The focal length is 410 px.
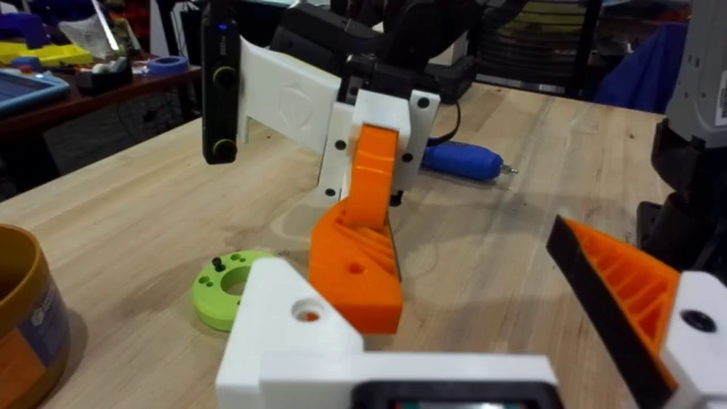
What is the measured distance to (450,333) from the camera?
356 millimetres

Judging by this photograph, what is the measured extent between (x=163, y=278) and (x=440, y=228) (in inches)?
11.70

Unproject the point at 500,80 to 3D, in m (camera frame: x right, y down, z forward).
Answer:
(0.489, -0.449, 1.445)

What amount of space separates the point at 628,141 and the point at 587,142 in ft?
0.235

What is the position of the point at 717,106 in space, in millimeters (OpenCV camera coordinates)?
(285, -82, 330)

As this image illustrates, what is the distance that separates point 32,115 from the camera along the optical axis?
2.826 feet

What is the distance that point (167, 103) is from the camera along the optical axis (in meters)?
2.161

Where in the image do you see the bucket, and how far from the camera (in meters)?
(23,318), 0.269 meters

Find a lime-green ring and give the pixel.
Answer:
(228, 282)

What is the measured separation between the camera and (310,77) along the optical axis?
11.80 inches

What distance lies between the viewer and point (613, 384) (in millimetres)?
319

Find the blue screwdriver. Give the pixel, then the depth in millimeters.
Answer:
[460,160], 551 millimeters

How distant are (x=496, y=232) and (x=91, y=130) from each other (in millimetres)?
2331

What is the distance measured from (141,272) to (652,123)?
0.840 meters

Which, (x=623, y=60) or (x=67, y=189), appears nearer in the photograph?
(x=67, y=189)

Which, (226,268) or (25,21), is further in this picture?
(25,21)

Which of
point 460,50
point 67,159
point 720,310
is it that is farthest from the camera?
point 67,159

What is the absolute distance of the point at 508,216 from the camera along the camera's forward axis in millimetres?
500

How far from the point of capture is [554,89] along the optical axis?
136.8cm

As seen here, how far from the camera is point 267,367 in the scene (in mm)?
88
